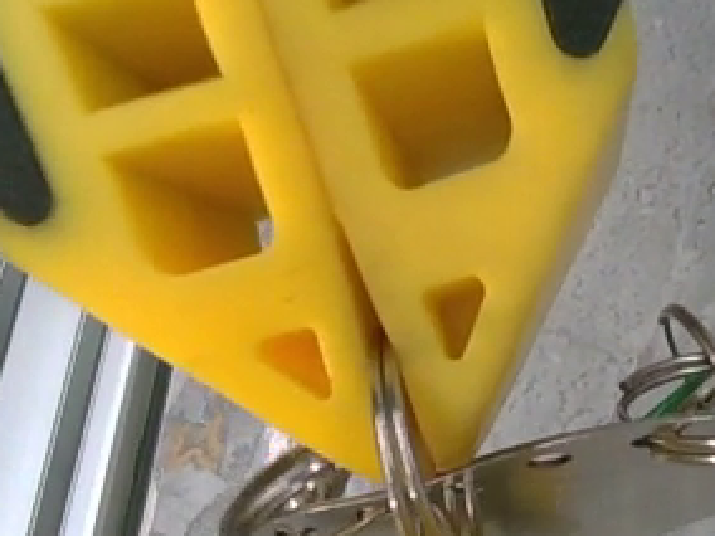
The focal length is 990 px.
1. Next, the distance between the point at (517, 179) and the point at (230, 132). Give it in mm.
22 mm
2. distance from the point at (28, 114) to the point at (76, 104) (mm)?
4 mm
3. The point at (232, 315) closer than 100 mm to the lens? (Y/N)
Y
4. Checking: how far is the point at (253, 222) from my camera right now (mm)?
93 mm
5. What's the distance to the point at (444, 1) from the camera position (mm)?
71 mm
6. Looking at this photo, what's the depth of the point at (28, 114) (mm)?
77 mm
